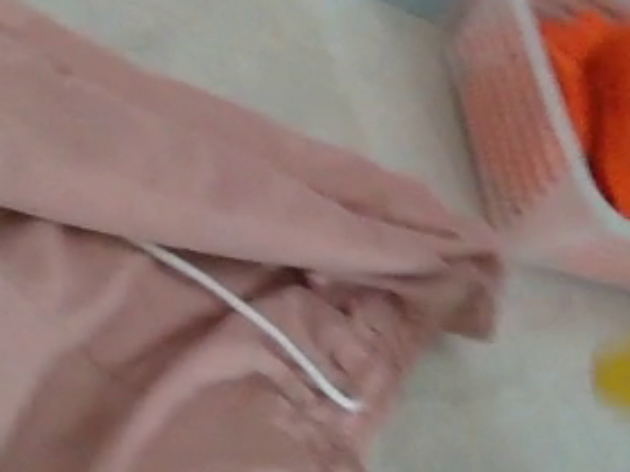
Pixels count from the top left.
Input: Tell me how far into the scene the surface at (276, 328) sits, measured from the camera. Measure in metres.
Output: Approximately 0.431 m.
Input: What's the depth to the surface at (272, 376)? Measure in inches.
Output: It's about 16.4 in away.
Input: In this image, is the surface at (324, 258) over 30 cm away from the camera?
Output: yes
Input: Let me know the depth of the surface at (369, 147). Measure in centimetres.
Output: Approximately 58.8 cm.
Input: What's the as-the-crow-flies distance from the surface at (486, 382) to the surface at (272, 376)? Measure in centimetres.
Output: It comes to 18.4 cm.
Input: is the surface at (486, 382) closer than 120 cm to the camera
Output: yes
